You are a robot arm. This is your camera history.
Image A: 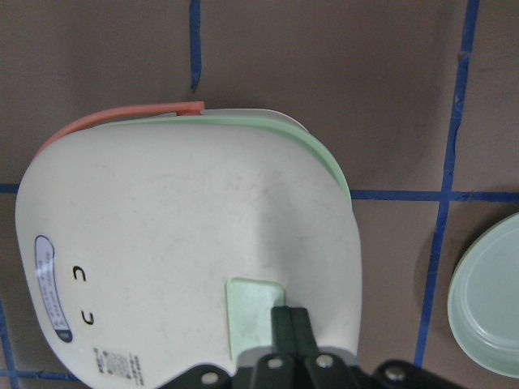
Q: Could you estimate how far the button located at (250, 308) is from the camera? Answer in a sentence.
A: In camera coordinates, the button located at (250, 308) has a depth of 17.6 cm.
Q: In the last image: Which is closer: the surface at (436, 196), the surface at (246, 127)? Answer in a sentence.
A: For the surface at (436, 196) versus the surface at (246, 127), closer to the camera is the surface at (246, 127).
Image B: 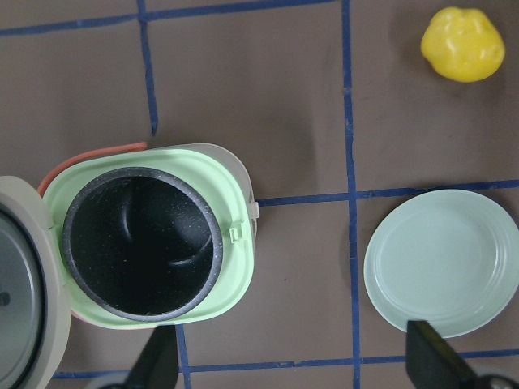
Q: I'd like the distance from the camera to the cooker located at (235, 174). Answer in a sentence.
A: In camera coordinates, the cooker located at (235, 174) has a depth of 34.9 cm.
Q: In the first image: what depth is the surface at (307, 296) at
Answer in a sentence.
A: From the lens, the surface at (307, 296) is about 17.2 cm away.
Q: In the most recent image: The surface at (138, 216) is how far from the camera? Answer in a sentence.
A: The distance between the camera and the surface at (138, 216) comes out to 42.7 cm.
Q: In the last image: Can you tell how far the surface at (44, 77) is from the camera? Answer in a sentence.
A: The surface at (44, 77) sits 47.2 cm from the camera.
